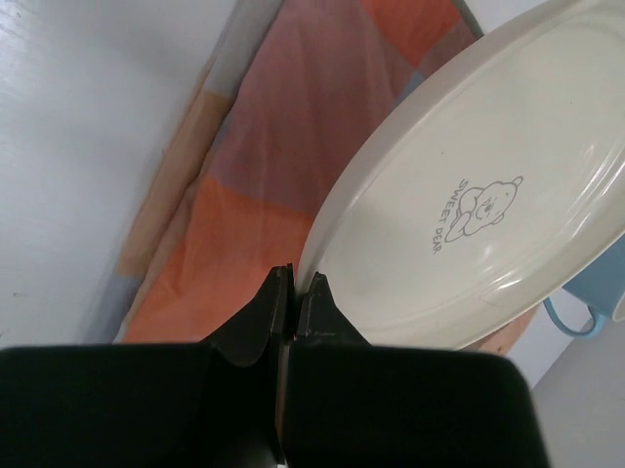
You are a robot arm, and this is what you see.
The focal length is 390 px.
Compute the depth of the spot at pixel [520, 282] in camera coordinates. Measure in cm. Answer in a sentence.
The camera sees the spot at pixel [520, 282] at a depth of 22.7cm.

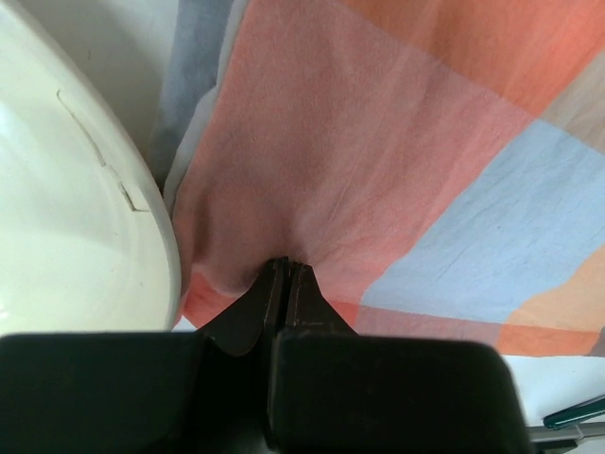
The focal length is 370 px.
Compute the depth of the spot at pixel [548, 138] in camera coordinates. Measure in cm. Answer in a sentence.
The camera sees the spot at pixel [548, 138] at a depth of 13.3cm.

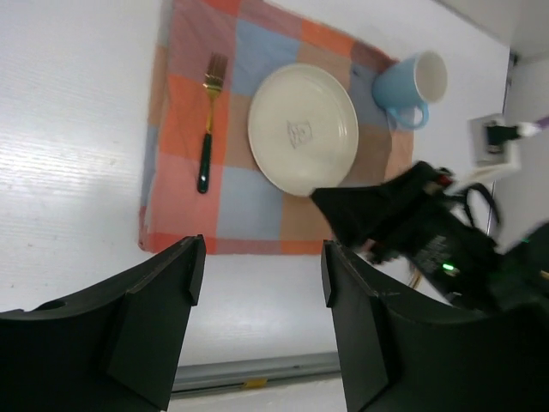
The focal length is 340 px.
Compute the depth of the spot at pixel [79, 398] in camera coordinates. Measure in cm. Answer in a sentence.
The camera sees the spot at pixel [79, 398] at a depth of 6.6cm.

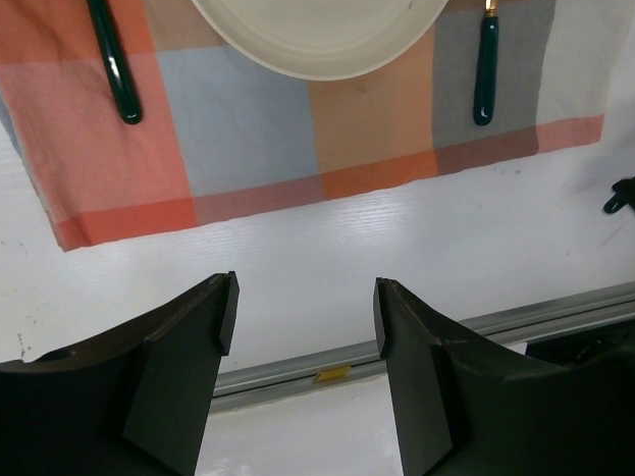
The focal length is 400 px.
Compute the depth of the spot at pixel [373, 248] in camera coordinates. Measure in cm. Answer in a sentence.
The camera sees the spot at pixel [373, 248] at a depth of 37.7cm.

